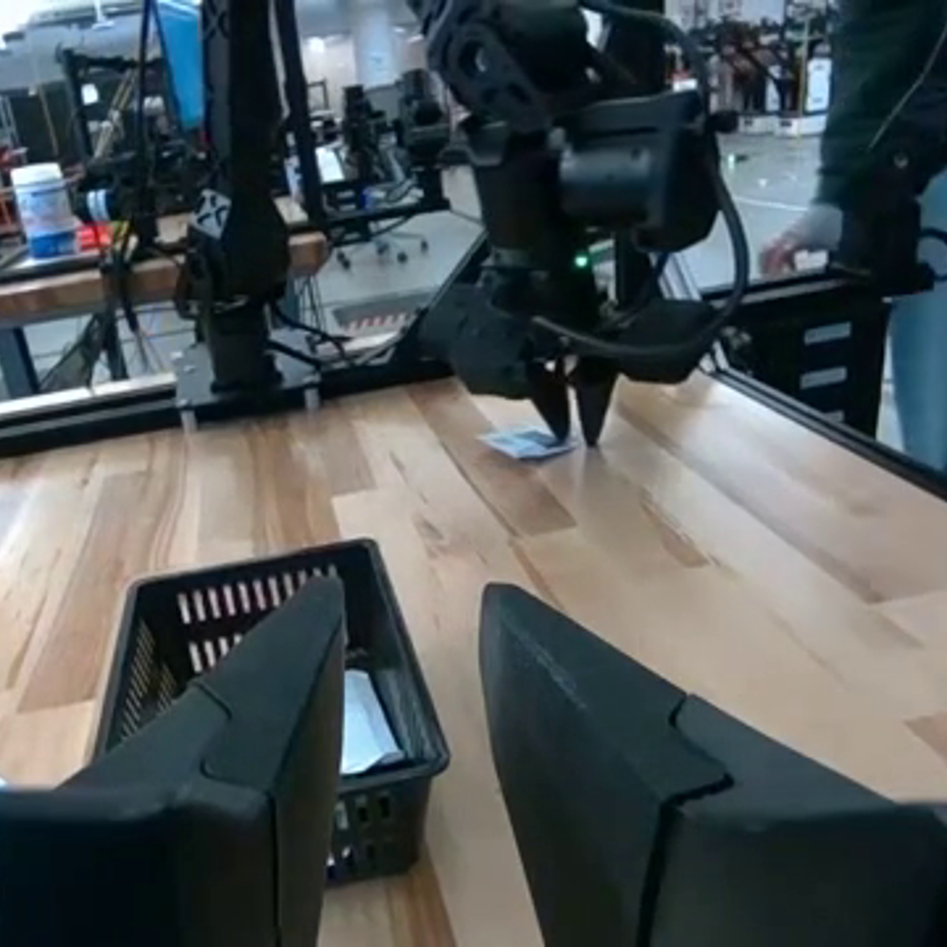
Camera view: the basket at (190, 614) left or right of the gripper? left
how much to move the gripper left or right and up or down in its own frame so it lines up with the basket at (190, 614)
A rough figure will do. left: 8 cm, down: 13 cm
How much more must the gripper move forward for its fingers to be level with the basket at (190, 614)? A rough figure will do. 25 cm
